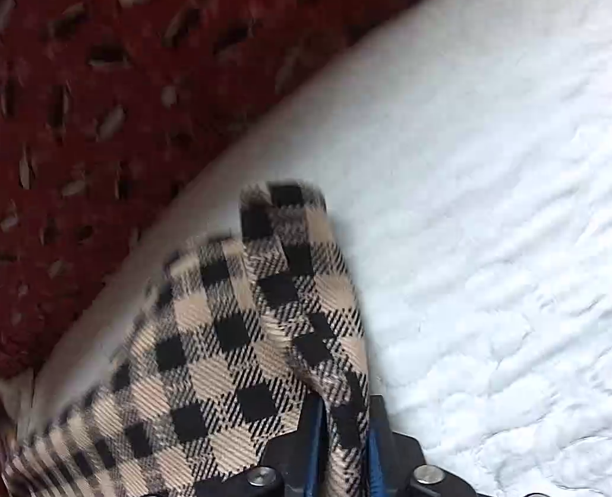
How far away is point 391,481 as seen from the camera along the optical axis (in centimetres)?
7.0

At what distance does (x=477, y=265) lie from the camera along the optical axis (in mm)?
134

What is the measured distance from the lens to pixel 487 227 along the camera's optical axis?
0.138 m

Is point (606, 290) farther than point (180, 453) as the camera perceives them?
No

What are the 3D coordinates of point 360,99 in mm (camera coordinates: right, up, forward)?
(35, 104, 235)

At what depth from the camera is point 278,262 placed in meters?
0.146

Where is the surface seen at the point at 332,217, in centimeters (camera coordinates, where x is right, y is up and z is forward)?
(1.4, 1.7, 19.9)

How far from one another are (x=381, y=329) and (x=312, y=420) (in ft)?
0.200

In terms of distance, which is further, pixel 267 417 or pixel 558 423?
pixel 267 417

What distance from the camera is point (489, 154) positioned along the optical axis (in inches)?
5.90

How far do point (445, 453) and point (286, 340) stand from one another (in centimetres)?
7.3

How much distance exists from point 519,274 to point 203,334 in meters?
0.133

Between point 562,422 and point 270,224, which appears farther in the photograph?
point 270,224

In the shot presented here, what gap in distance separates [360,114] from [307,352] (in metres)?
0.167

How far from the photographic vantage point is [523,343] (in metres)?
0.110

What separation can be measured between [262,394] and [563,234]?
0.441 ft

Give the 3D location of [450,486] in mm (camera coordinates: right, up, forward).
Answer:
(32, -52, 63)

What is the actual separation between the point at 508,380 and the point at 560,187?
0.265 ft

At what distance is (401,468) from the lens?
0.243 feet

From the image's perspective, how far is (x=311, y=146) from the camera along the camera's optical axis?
244 mm

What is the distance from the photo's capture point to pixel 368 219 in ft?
0.597
